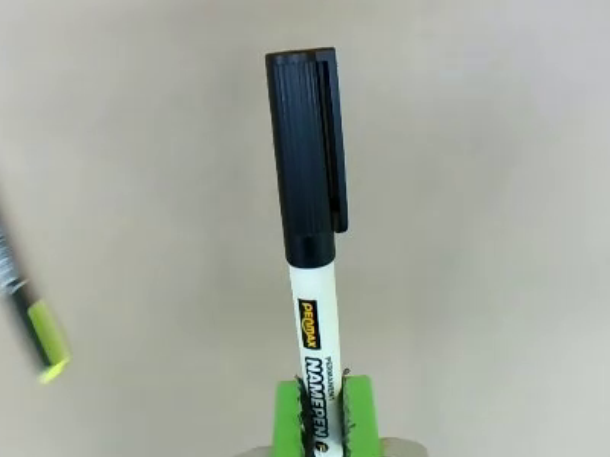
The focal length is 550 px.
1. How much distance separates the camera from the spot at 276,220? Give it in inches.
8.1 in
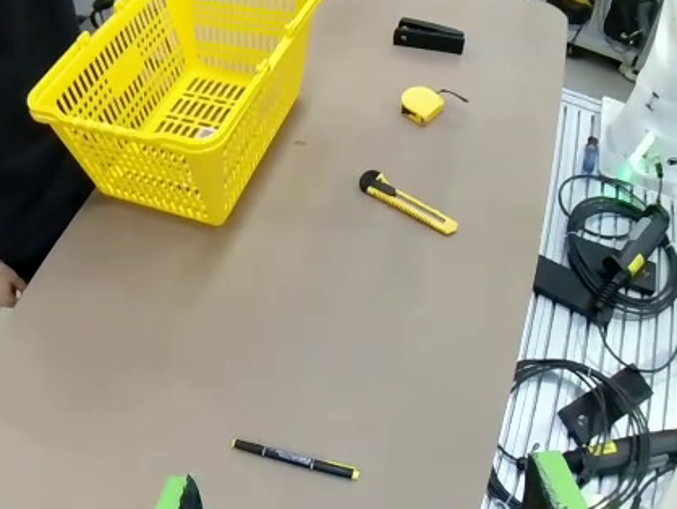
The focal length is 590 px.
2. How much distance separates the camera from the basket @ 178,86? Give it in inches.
34.3 in
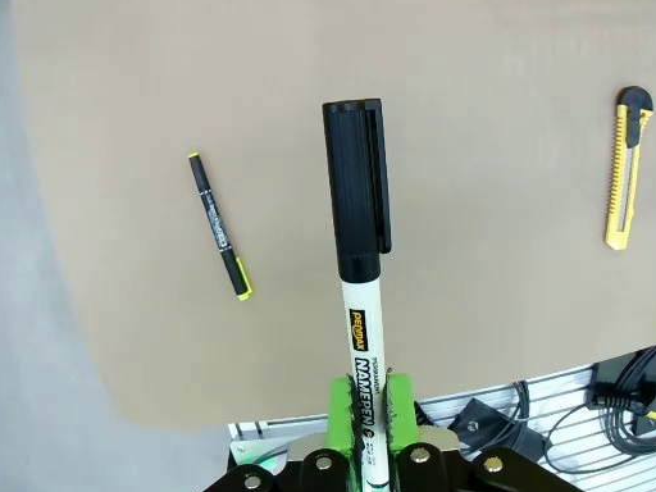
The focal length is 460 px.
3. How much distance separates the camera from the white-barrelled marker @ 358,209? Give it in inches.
4.6 in
